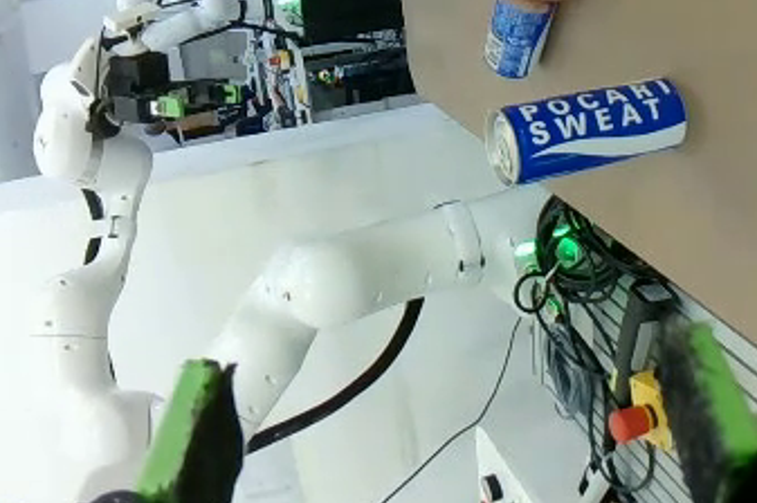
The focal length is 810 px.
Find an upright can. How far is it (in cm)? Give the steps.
Location: (591, 126)
Edge pixels: (488, 151), (686, 110)
Size in the image = sqrt((686 - 488)^2 + (151 - 110)^2) = 202 px
Real size ≈ 13.8 cm
Distance from the camera = focal length * real size / size in the image = 810 * 13.8 / 202 = 55.3 cm
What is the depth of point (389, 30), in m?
3.424
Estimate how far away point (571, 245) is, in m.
1.011
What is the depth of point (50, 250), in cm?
179.9
